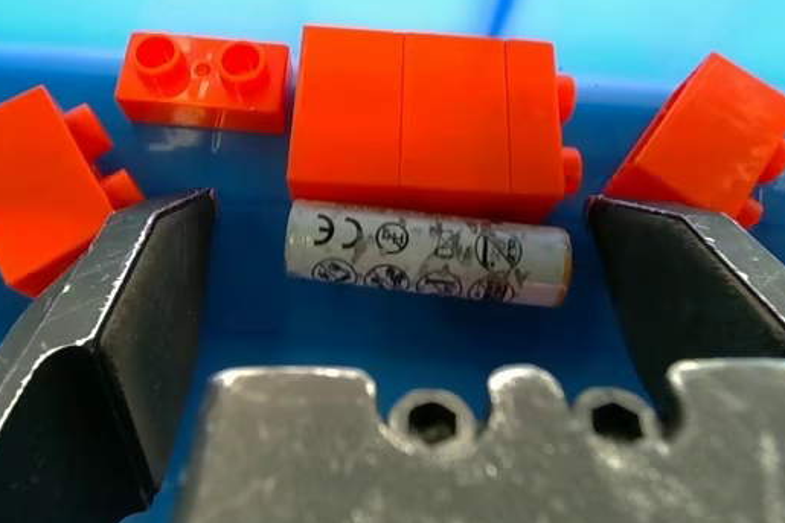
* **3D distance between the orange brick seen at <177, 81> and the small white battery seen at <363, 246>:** 1.8 inches.
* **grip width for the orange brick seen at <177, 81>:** 0.6 inches.
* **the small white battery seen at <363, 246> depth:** 3.7 inches.
